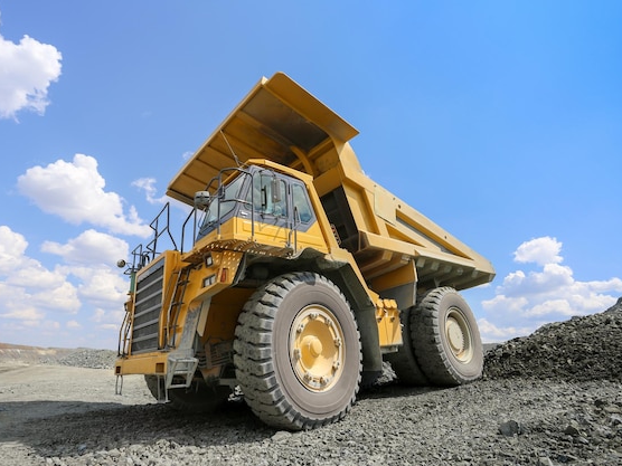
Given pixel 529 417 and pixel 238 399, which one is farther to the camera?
pixel 238 399

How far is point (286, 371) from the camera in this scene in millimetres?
4418

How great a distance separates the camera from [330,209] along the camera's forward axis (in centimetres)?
700

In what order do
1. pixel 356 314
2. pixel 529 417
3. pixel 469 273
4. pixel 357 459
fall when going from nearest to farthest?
1. pixel 357 459
2. pixel 529 417
3. pixel 356 314
4. pixel 469 273

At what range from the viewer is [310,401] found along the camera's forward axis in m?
4.57

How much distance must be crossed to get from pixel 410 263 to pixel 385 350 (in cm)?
167

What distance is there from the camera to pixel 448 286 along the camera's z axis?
8.98m

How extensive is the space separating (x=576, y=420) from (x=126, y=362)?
186 inches

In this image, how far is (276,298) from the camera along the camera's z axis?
4566 mm

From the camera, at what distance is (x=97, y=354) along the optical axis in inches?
850

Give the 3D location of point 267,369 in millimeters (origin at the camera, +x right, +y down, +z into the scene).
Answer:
(-420, 1328, 4234)

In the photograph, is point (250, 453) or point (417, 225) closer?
point (250, 453)

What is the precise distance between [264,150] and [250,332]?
370 cm

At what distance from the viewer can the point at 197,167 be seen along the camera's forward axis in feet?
24.6

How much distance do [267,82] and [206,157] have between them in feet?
6.36

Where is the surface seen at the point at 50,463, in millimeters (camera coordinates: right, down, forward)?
(-2180, 1931, 3647)

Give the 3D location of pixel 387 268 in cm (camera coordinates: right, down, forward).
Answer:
(128, 60, 729)

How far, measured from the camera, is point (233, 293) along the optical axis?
5.52m

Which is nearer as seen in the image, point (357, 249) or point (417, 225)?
point (357, 249)

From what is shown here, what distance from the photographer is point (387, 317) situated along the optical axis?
640 cm

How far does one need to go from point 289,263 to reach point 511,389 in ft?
12.1

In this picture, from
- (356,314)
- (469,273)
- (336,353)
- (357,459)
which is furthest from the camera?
(469,273)

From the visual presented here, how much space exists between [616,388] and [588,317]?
4134mm
